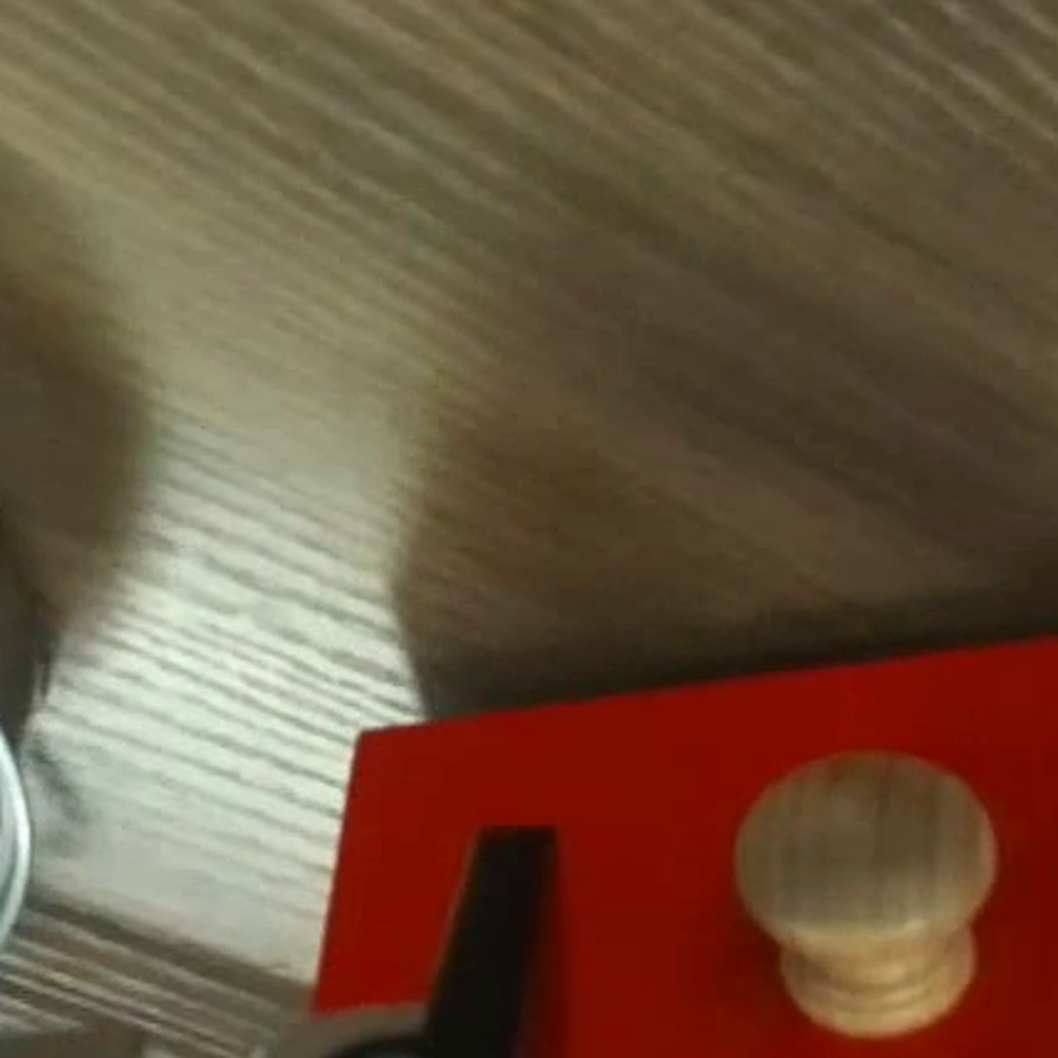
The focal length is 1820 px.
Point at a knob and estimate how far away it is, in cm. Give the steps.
Pixel: (865, 875)
Opposite edges: (864, 751), (864, 1039)
Apparent size = 1039 − 751 = 288 px
Real size ≈ 2.7 cm
Depth = focal length × real size / apparent size = 1820 × 2.7 / 288 = 17.1 cm
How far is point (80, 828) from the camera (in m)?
0.25
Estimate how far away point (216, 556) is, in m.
0.22
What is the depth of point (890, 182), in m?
0.19
